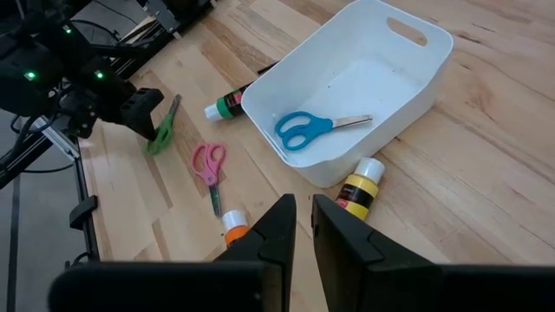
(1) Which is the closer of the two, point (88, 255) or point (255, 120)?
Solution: point (255, 120)
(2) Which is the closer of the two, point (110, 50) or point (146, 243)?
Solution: point (146, 243)
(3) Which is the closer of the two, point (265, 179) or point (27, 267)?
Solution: point (265, 179)
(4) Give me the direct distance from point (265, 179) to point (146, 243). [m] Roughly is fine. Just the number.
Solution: 0.20
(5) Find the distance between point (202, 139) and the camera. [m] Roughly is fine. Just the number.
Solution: 0.45
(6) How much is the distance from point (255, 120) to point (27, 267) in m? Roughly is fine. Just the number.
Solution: 2.25
